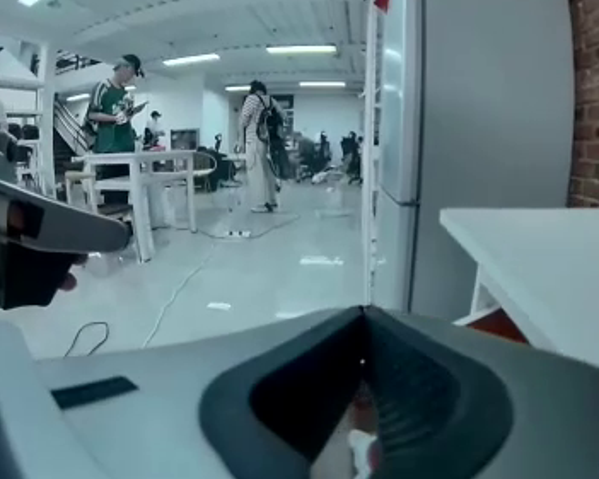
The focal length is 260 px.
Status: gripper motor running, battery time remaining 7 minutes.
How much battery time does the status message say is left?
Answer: The status message says 7 minutes of battery time remain.
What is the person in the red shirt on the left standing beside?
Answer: A white table, but the shirt is green
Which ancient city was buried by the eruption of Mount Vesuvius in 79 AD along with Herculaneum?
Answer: Pompeii
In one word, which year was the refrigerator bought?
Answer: Unknown
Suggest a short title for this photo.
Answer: Gripper's view of a busy workspace
Given the point at (401, 246) and the point at (156, 11), return the one farther from the camera.
Answer: The point at (156, 11) is the more distant one.
What's the distance to the tall grey fridge at pixel (476, 118) from the camera position? In m, please.
Answer: Around 0.47m.
